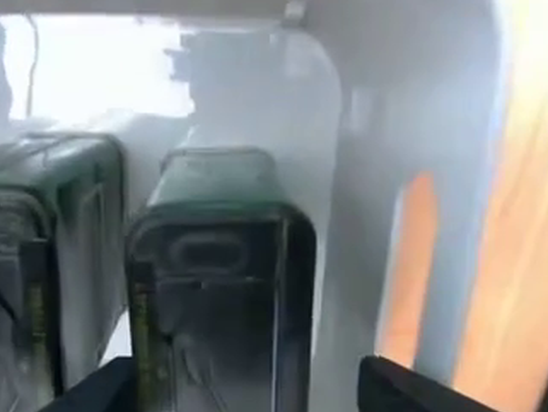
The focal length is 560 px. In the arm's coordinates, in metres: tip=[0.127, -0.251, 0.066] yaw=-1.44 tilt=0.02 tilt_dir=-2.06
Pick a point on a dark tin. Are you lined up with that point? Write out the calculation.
Dark tin: at (214, 342)
Where the gripper would land: (243, 385)
Error right in the image ≈ -0.006 m
Error up in the image ≈ 0.015 m
Image right, in the arm's axes = (cos(yaw), sin(yaw)) = (cos(-1.44), sin(-1.44)) = (0.130, -0.991)
Image up, in the arm's axes = (-sin(yaw), cos(yaw)) = (0.991, 0.130)
Move = error right × image right + error up × image up = -0.006 × (0.130, -0.991) + 0.015 × (0.991, 0.130) = (0.014, 0.008) m
Goal = tip + move = (0.127, -0.251) + (0.014, 0.008) = (0.141, -0.243) m
Length of the move = √(0.014² + 0.008²) = 0.016 m
Lined up (within 0.02 m)? 0.016 < 0.02, so yes
